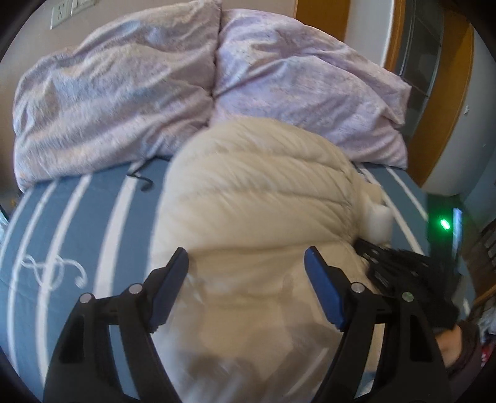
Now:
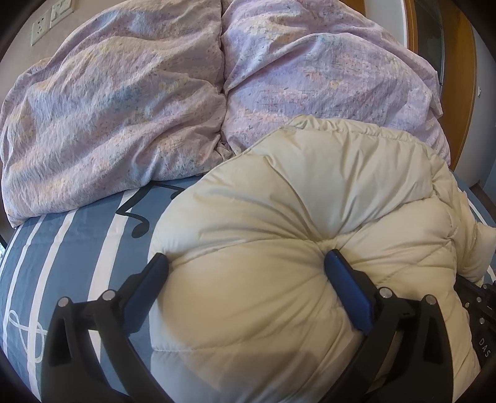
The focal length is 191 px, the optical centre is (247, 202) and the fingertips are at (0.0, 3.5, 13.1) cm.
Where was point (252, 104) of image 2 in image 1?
[231, 107]
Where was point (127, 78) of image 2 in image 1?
[145, 81]
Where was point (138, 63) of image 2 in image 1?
[153, 70]
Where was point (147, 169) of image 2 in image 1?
[153, 146]
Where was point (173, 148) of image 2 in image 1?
[173, 134]
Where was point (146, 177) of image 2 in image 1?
[152, 152]
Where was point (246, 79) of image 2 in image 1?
[229, 89]
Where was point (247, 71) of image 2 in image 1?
[230, 83]
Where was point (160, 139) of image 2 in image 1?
[165, 126]
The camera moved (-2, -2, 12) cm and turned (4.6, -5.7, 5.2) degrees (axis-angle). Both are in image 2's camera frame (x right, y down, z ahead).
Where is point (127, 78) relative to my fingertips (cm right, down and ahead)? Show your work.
Same point in image 1: (145, 81)
Lens distortion: noticeable, but triangulation still works here
Without the rotation = (145, 81) rotated by (-4.6, 5.7, -5.2) degrees = (163, 114)
Parallax in x = 163 − 127 = 36 px
Pixels from centre = 163 − 247 = -84 px
Depth = (focal length × move right − pixels from centre × move ahead) ÷ parallax = (191 × (-2) − (-84) × 12) ÷ 36 = (-382 − (-1008)) ÷ 36 = 626 ÷ 36 = 17.4 cm
Right of the camera ≈ -15.6 cm
Down from the camera ≈ -16.2 cm
From the fingertips = (right, down, depth) − fingertips = (-15.6, -16.2, 17.4) − (0.0, 3.5, 13.1) = (-15.6, -19.7, 4.3) cm
Between the fingers? no
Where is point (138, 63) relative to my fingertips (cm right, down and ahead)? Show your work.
Same point in image 1: (153, 70)
Lens distortion: too large to triangulate
Depth by eye ≈ 17.1 cm
Right of the camera ≈ -14.4 cm
Down from the camera ≈ -18.5 cm
From the fingertips = (right, down, depth) − fingertips = (-14.4, -18.5, 17.1) − (0.0, 3.5, 13.1) = (-14.4, -22.0, 4.0) cm
Between the fingers? no
